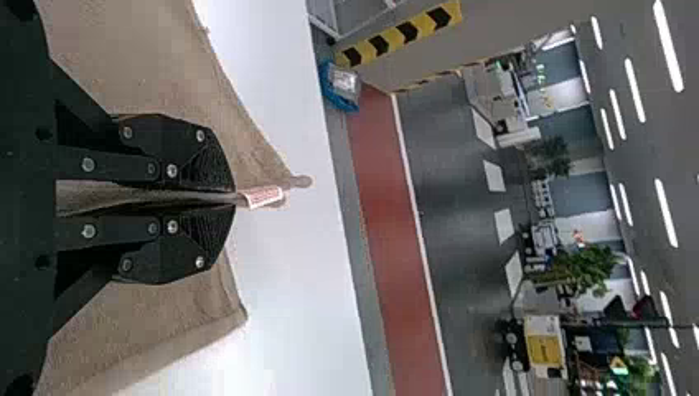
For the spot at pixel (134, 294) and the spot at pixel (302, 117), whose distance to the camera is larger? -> The spot at pixel (302, 117)
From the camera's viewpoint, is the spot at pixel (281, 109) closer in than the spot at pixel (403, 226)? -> Yes
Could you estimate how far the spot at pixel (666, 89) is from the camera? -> 5.24 m
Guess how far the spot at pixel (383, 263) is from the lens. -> 2.47 m
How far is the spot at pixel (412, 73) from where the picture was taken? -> 2.56 m
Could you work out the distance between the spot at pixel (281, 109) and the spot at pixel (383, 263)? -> 2.14 m
